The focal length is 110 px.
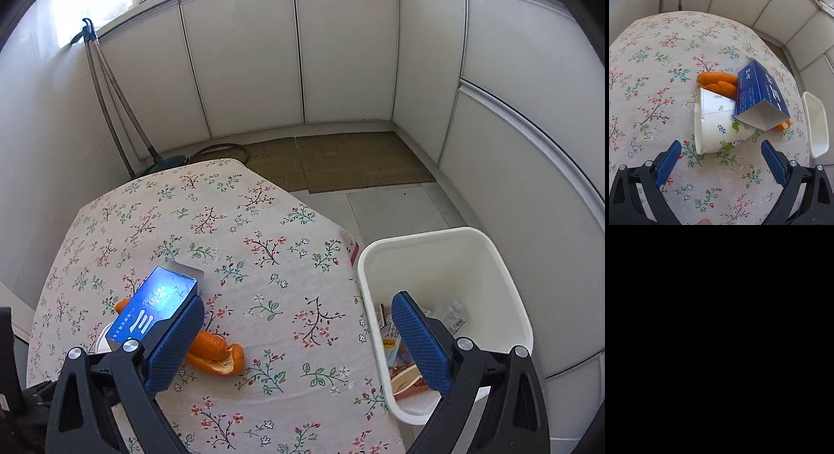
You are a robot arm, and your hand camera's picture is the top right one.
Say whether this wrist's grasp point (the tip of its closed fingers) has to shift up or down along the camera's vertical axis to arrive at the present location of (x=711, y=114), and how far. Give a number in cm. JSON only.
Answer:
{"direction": "up", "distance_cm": 3.4}

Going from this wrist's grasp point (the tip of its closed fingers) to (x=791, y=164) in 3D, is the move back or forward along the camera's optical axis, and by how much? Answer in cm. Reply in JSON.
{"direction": "back", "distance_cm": 6.7}

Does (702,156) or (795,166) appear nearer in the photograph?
(795,166)

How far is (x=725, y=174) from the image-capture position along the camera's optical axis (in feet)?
0.458

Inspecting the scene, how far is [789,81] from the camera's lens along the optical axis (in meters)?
0.262

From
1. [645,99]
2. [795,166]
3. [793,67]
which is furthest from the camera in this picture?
[793,67]

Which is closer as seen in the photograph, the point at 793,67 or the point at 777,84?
the point at 777,84

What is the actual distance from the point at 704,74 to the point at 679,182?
6.35 inches

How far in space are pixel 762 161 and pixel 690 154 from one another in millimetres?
120

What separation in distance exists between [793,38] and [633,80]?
119.7 cm

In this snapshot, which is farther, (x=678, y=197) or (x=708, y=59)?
(x=708, y=59)

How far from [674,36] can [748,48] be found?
0.191 m

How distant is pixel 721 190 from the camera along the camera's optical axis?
0.129m

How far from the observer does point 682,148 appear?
134 millimetres

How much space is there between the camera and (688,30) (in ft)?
0.644

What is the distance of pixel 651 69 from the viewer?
0.152 metres

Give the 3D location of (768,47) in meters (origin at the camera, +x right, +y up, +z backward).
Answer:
(0.165, 0.231, -0.303)

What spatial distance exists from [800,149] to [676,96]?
289mm

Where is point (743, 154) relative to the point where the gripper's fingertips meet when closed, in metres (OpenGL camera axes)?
(0.034, -0.030, -0.026)

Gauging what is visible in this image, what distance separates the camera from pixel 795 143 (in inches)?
7.75

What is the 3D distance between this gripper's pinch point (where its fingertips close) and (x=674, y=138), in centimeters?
6.5

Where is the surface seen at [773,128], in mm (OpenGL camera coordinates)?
(101, -31, -189)

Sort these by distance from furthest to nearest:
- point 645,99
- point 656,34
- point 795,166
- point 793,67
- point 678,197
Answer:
1. point 793,67
2. point 656,34
3. point 645,99
4. point 678,197
5. point 795,166

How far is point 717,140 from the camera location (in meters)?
0.120

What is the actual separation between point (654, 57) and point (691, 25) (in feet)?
0.468

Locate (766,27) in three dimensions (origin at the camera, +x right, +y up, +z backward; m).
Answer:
(0.392, 0.754, -0.652)

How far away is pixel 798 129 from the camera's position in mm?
214
